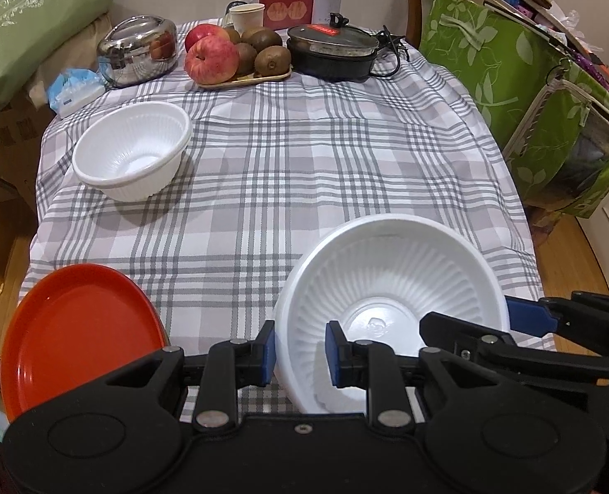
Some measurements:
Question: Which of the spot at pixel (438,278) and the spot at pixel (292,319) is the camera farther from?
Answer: the spot at pixel (438,278)

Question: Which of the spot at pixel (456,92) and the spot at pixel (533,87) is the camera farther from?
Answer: the spot at pixel (456,92)

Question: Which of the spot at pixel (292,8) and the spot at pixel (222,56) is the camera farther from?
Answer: the spot at pixel (292,8)

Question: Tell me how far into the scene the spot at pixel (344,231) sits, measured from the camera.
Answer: 16.4 cm

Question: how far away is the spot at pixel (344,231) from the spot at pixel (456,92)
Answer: 46.6 cm

